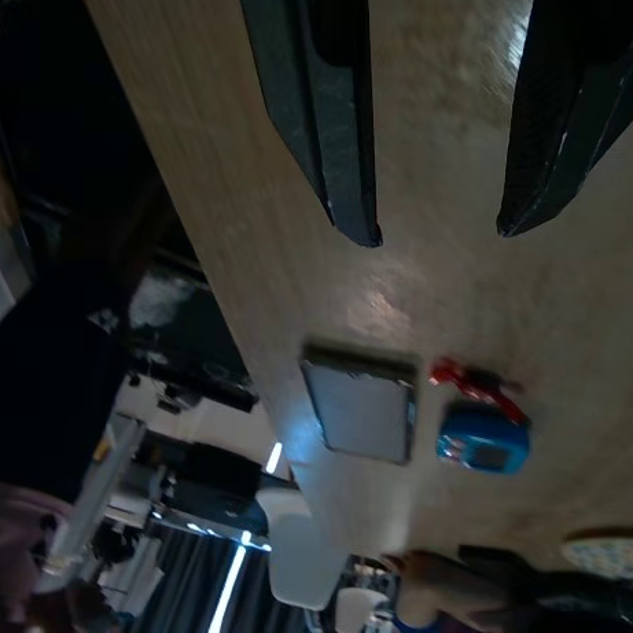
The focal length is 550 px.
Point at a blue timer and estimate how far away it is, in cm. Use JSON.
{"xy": [478, 440], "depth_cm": 34.4}
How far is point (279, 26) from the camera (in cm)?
6.2
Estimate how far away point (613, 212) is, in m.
0.19
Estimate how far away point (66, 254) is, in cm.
88.2
